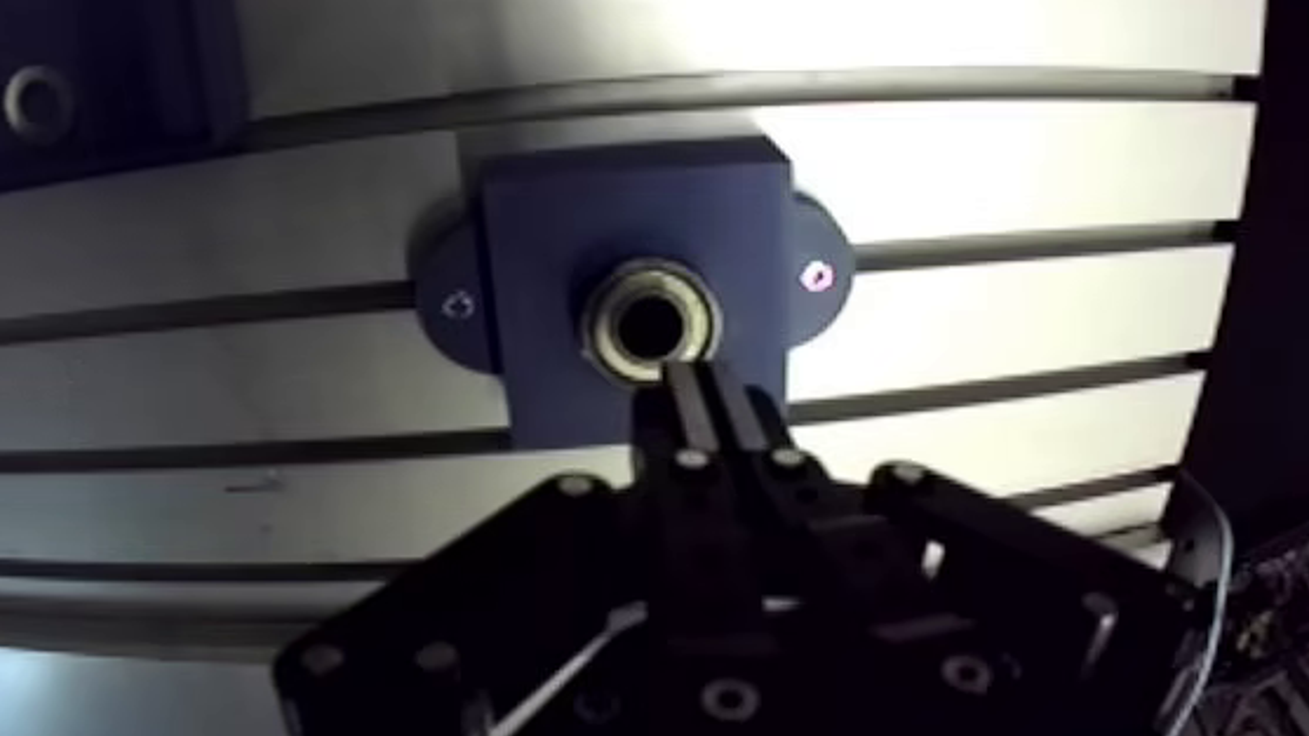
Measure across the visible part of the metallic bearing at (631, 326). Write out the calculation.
Physical span ≈ 3.3 cm
Edge pixels: (585, 349), (708, 290)
Apparent span = √((708 - 585)² + (349 - 290)²) = 136 px
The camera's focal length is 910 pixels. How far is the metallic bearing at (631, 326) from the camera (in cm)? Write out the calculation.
Distance = focal length · physical span / apparent span = 910 · 3.3 / 136 = 22.1 cm
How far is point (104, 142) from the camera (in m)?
0.217
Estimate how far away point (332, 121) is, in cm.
23.4
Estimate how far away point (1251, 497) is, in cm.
147.5
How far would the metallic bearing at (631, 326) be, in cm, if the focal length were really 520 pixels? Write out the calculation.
Distance = focal length · physical span / apparent span = 520 · 3.3 / 136 = 12.6 cm
